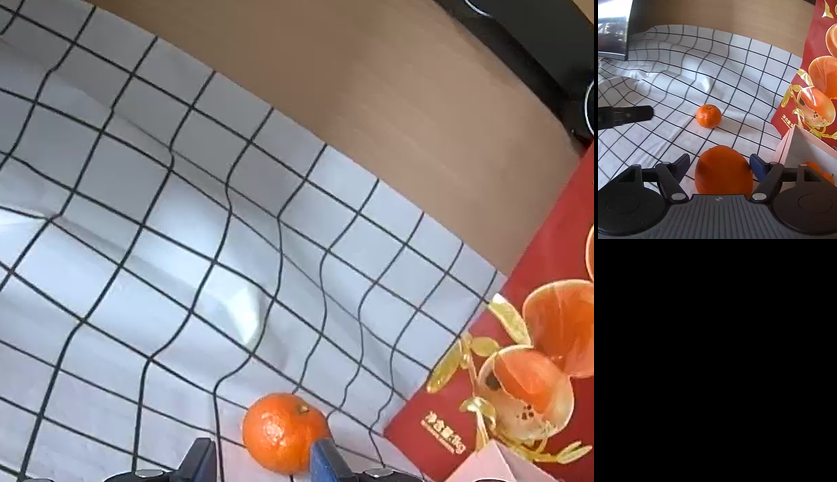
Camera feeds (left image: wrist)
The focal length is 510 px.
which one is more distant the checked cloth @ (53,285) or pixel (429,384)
Pixel (429,384)
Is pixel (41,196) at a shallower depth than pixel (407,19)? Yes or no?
Yes
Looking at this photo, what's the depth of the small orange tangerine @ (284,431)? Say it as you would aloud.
Twenty-five centimetres
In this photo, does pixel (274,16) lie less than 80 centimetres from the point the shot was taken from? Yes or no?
Yes
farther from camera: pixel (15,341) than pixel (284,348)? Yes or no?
No
